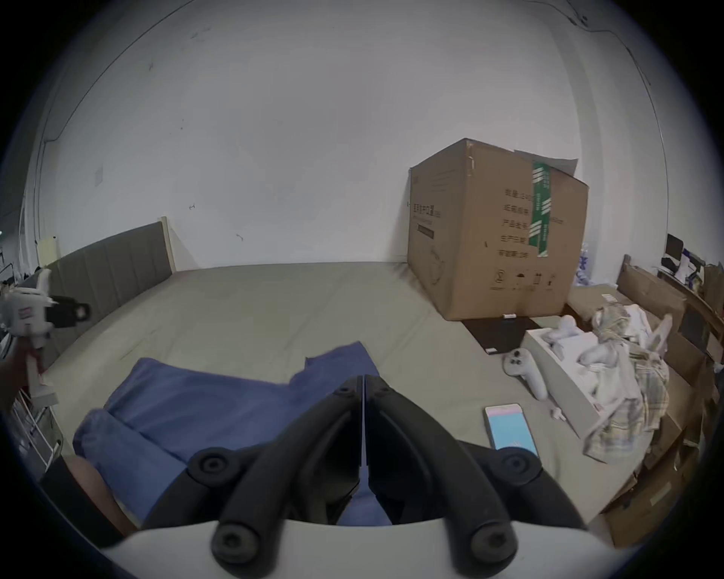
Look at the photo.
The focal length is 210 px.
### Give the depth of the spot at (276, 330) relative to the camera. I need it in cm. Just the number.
53.4

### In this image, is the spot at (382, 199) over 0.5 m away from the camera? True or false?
true

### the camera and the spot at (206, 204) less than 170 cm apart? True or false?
true

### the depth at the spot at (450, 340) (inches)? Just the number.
19.5

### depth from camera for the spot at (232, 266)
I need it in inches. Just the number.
43.0

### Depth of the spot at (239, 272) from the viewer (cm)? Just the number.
99.2

